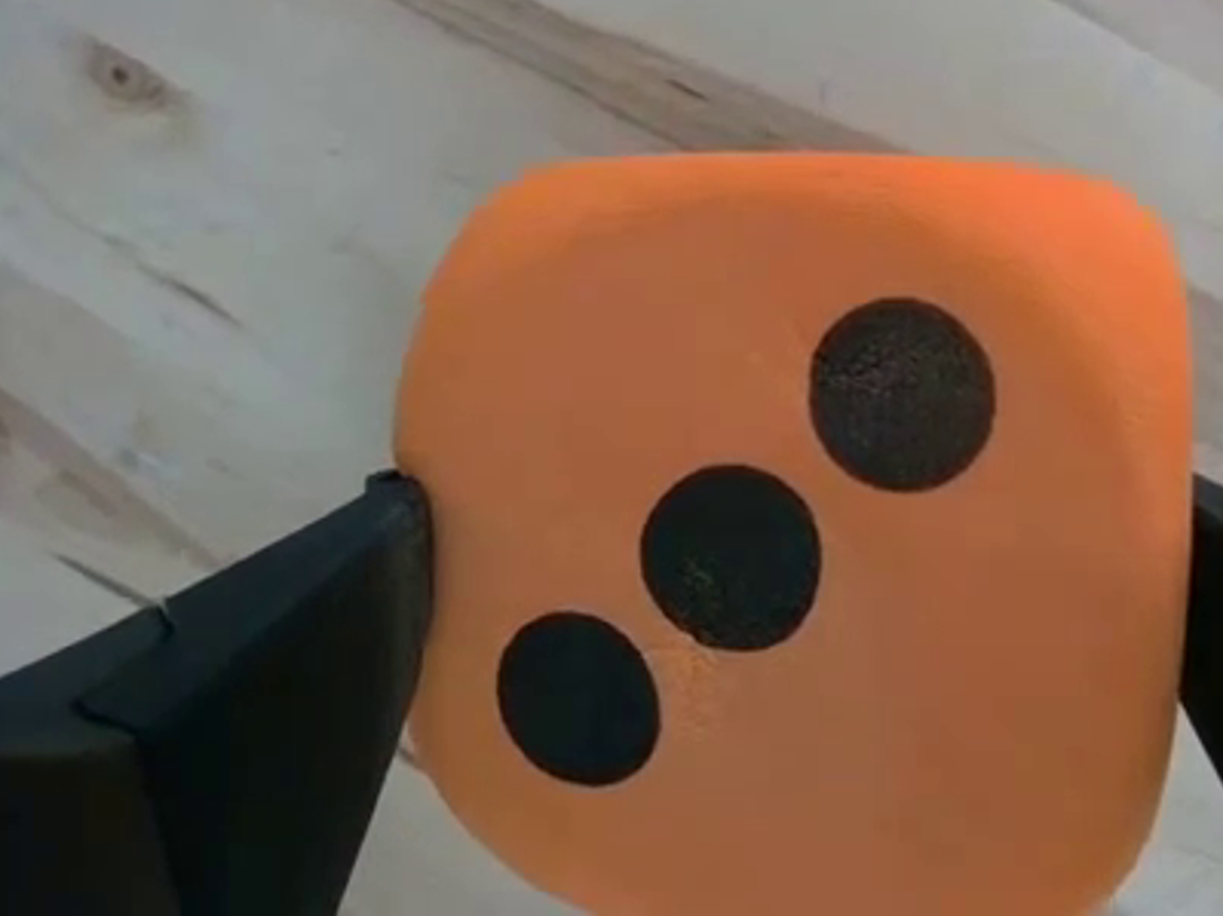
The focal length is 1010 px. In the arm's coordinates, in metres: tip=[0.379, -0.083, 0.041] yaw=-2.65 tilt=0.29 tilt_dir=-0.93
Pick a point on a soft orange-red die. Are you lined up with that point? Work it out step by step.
Soft orange-red die: pixel (792, 439)
Where the gripper would land: (814, 528)
Gap right in the picture ≈ -0.002 m
Gap up in the picture ≈ 0.013 m
Picture right, in the arm's axes = (cos(yaw), sin(yaw)) = (cos(-2.65), sin(-2.65)) = (-0.882, -0.472)
Picture up, in the arm's axes = (-sin(yaw), cos(yaw)) = (0.472, -0.882)
Move = gap right · picture right + gap up · picture up = -0.002 · (-0.882, -0.472) + 0.013 · (0.472, -0.882) = (0.008, -0.011) m
New position = tip + move = (0.379, -0.083) + (0.008, -0.011) = (0.387, -0.094) m
Length of the move = √(0.008² + (-0.011)²) = 0.014 m
Lined up (within 0.02 m)? 0.014 < 0.02, so yes
